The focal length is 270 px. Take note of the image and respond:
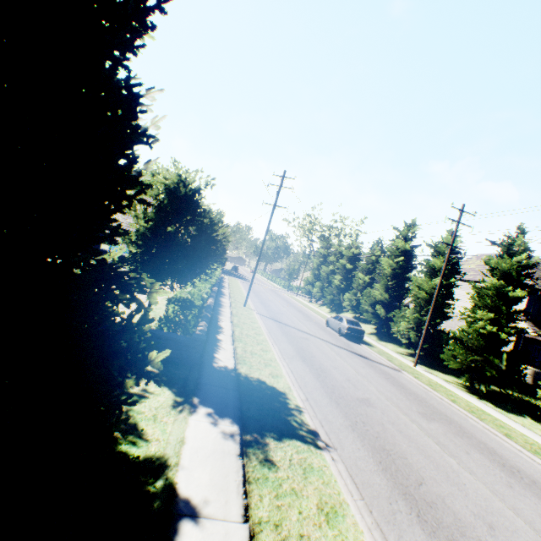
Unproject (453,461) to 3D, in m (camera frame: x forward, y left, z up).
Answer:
(7.79, -5.27, -5.49)

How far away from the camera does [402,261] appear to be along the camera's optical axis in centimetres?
2644

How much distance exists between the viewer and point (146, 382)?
459 centimetres

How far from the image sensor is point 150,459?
472 cm

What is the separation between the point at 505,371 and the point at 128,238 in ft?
70.2

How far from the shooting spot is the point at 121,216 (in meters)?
27.8

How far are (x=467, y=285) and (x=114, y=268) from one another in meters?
32.3

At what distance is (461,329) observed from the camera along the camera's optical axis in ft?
59.1

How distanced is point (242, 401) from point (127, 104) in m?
7.04

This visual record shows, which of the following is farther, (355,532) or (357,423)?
(357,423)

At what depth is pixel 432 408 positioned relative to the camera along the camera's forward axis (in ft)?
38.6

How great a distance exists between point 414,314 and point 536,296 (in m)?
9.42

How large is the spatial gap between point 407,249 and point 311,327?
12904 mm

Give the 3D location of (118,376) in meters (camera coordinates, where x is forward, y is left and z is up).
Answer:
(4.71, 2.64, -1.85)

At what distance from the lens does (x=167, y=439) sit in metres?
5.29

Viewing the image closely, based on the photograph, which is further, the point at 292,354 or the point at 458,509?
the point at 292,354

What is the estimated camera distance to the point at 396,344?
2577 cm

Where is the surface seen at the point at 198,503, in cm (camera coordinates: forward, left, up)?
(407, 109, -350)

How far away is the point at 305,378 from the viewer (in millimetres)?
10875

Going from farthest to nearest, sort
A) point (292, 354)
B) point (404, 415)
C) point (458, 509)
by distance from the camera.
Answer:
1. point (292, 354)
2. point (404, 415)
3. point (458, 509)

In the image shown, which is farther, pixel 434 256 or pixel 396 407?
pixel 434 256

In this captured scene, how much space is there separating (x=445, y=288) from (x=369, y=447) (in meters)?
19.3

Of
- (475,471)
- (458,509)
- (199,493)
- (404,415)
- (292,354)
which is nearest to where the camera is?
(199,493)
